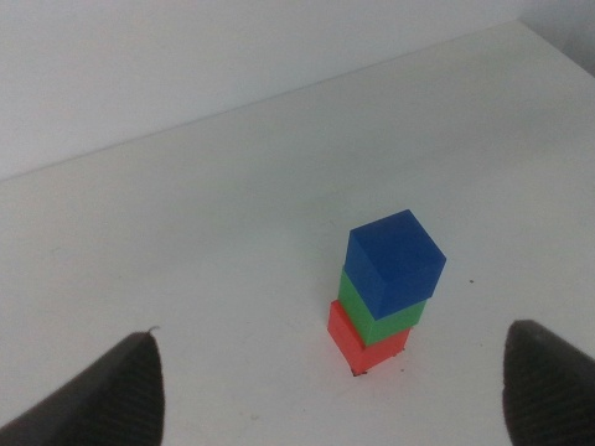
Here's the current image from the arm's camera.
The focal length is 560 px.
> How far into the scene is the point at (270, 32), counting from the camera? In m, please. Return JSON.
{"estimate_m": 0.667}
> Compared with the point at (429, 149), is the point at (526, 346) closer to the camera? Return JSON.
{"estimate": true}
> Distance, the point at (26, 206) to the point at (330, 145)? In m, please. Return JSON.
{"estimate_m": 0.342}
